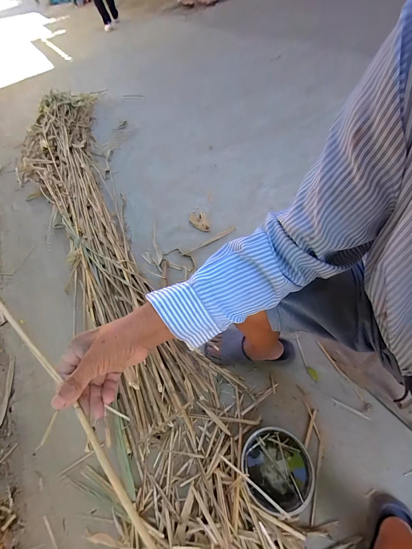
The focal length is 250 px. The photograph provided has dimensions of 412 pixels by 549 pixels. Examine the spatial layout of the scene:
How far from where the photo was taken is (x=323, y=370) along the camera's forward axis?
0.755 metres

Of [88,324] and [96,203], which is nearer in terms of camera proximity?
[88,324]

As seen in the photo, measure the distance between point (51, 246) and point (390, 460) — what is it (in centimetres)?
150.6

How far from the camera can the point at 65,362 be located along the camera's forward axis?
312 mm

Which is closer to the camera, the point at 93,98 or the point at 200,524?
the point at 200,524

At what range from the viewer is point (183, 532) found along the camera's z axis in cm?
58.2

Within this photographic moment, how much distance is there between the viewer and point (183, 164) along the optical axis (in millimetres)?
1482

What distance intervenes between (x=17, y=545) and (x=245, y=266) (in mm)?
925

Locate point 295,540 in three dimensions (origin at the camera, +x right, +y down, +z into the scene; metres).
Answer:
(0.197, 0.588, 0.553)

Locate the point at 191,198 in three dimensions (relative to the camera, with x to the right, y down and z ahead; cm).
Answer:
(-7.7, -40.8, 134.5)

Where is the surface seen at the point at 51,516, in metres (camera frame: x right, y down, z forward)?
(-0.409, 0.640, 0.662)

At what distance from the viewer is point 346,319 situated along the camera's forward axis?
1.419ft

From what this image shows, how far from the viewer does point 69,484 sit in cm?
68.8

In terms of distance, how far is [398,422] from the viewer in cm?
66.2

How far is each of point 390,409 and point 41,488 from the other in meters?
0.974

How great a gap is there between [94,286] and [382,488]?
98.6 cm

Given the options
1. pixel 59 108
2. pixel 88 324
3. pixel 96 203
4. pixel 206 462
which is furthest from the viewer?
pixel 59 108

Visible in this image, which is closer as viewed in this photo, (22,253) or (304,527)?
(304,527)

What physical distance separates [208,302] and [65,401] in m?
0.201

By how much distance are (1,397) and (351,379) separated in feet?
3.713

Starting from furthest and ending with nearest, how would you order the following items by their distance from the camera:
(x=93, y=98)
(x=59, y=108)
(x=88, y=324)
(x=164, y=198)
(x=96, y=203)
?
(x=93, y=98) > (x=59, y=108) > (x=164, y=198) > (x=96, y=203) > (x=88, y=324)

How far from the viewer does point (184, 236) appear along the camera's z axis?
114.8 centimetres

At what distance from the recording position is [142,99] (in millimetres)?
2215
